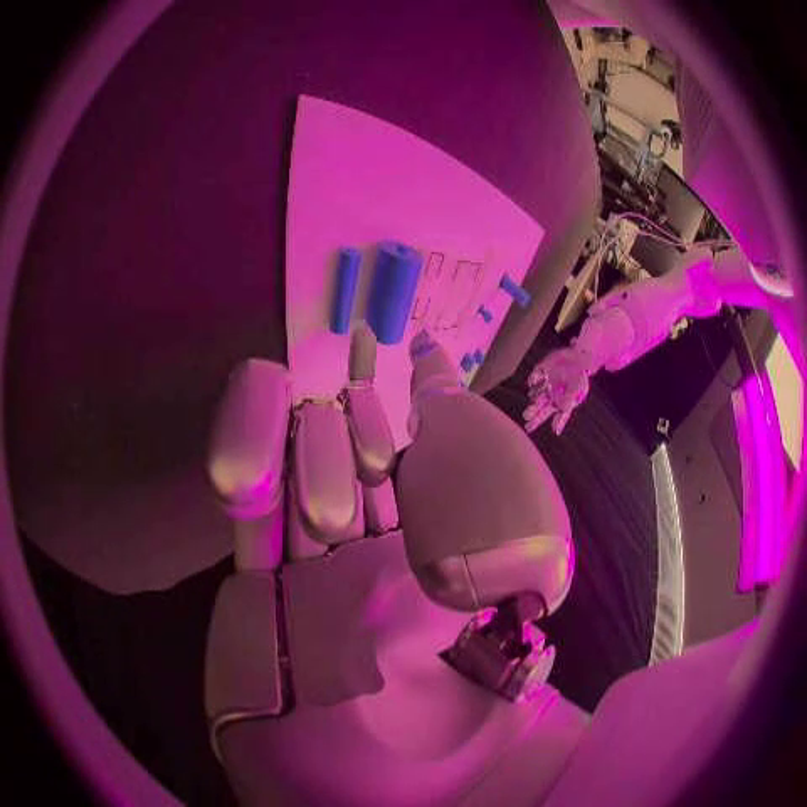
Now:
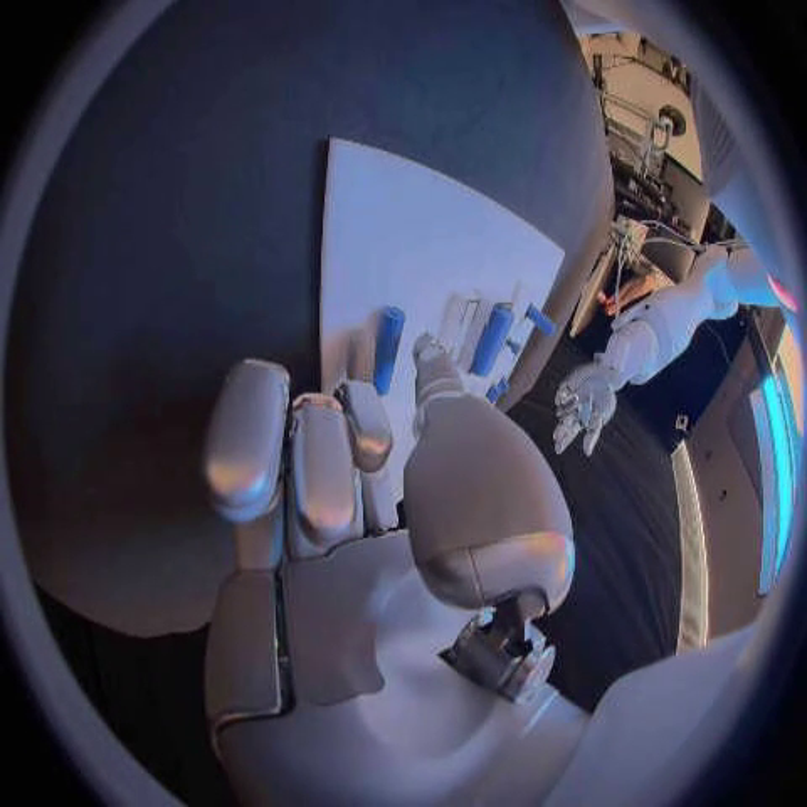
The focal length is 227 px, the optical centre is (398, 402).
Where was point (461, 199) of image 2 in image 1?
[425, 155]
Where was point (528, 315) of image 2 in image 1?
[503, 284]
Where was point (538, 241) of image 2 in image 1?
[513, 212]
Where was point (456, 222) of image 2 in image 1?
[420, 177]
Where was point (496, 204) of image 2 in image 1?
[464, 166]
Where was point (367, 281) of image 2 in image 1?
[329, 221]
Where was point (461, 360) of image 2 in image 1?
[427, 316]
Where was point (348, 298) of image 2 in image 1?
[311, 235]
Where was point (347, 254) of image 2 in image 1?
[310, 194]
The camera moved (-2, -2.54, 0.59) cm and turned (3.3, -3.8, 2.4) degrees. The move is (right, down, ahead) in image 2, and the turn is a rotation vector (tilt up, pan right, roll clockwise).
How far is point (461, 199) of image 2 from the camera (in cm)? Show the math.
Match in image 1: (425, 155)
Lens distortion: too large to triangulate
Estimated depth: about 12.4 cm
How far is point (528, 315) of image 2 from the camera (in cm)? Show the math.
Match in image 1: (503, 284)
Lens distortion: too large to triangulate
Estimated depth: about 27.0 cm
